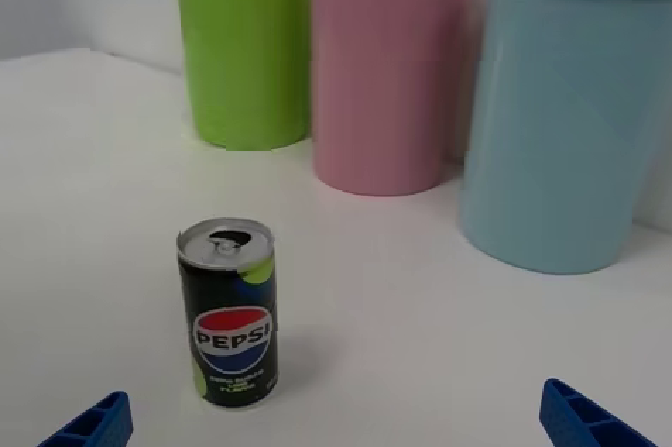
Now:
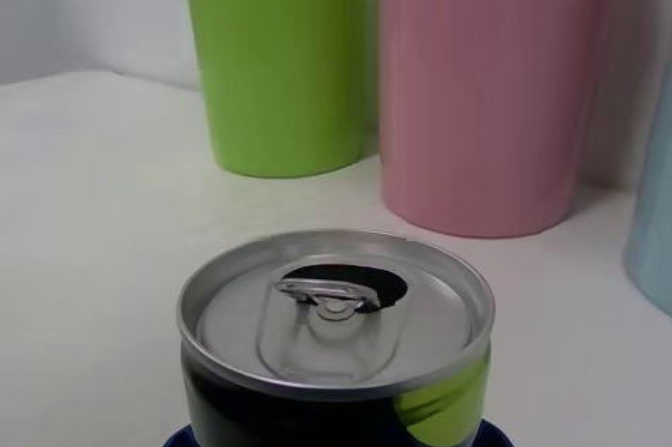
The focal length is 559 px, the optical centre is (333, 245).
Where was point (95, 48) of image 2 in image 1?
[90, 30]
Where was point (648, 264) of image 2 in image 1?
[463, 213]
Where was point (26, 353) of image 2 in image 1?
[79, 249]
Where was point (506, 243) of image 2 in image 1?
[388, 200]
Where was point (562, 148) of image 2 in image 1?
[425, 139]
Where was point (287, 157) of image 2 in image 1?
[248, 135]
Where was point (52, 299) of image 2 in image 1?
[90, 221]
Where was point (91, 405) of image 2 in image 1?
[124, 276]
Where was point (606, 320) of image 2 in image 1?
[433, 245]
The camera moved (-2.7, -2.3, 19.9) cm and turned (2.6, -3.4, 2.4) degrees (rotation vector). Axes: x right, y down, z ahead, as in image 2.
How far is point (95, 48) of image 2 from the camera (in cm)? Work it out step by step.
Match in image 1: (90, 30)
Lens distortion: small
With the camera's turn undone = (90, 30) rotated by (-2.6, 3.4, -2.4) degrees = (124, 73)
Disparity in x = 124 − 95 = 29 px
Pixels from centre = 124 − 333 = -209 px
Depth = (focal length × move right − pixels from centre × move ahead) ÷ disparity = (559 × (-2.7) − (-209) × 19.9) ÷ 29 = (-1509.3 − (-4159.1)) ÷ 29 = 2649.8 ÷ 29 = 91.4 cm
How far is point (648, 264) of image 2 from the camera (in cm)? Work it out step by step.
Match in image 1: (463, 213)
Lens distortion: small
With the camera's turn undone = (463, 213) rotated by (-2.6, 3.4, -2.4) degrees = (497, 232)
Disparity in x = 497 − 648 = -151 px
Pixels from centre = 497 − 333 = 164 px
Depth = (focal length × move right − pixels from centre × move ahead) ÷ disparity = (559 × (-2.7) − 164 × 19.9) ÷ (-151) = (-1509.3 − 3263.6) ÷ (-151) = -4772.9 ÷ (-151) = 31.6 cm
